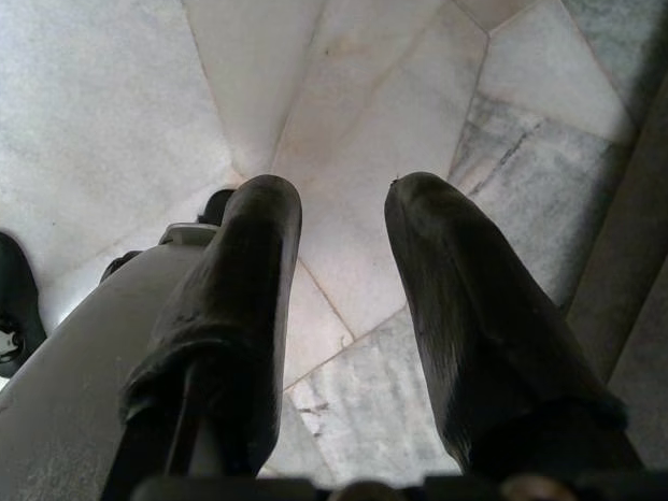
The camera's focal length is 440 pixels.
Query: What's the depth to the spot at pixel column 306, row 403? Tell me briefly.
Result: It's about 669 millimeters away.
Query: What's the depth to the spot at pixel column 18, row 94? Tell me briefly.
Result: It's about 545 millimeters away.
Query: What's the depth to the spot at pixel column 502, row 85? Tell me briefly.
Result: It's about 616 millimeters away.
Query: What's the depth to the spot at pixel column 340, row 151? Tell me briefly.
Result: It's about 604 millimeters away.
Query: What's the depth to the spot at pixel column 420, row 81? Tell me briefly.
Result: It's about 601 millimeters away.
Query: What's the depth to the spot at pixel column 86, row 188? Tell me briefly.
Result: It's about 574 millimeters away.
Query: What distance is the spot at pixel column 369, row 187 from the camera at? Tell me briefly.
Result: Maybe 618 millimeters.
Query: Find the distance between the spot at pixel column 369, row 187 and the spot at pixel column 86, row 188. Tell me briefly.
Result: They're about 384 millimeters apart.
